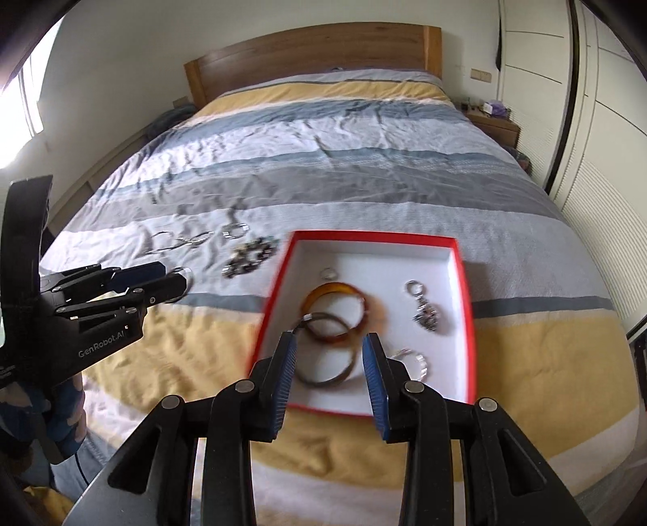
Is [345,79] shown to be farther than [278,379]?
Yes

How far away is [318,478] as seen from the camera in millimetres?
164

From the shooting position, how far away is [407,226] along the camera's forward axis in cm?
34.6

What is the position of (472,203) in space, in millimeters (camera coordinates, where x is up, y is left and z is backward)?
(126, -250, -370)

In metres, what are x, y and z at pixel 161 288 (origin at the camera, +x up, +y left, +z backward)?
(-0.009, 0.125, -0.156)

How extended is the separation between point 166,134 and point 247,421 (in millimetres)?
1671

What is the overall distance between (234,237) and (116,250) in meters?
0.34

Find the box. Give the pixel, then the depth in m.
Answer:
(469, 324), 0.210 m

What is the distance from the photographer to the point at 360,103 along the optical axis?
90.4cm

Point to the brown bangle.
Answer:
(328,352)

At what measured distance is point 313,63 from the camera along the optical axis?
3.993 ft

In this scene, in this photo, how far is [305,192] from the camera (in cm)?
43.3

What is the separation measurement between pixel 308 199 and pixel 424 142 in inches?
16.11

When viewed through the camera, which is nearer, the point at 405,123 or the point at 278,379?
the point at 278,379

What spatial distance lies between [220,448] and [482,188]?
530mm

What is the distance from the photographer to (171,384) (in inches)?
9.06

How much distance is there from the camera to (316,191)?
43.0 centimetres

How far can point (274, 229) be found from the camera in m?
0.38

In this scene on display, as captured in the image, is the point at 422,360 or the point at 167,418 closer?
the point at 167,418
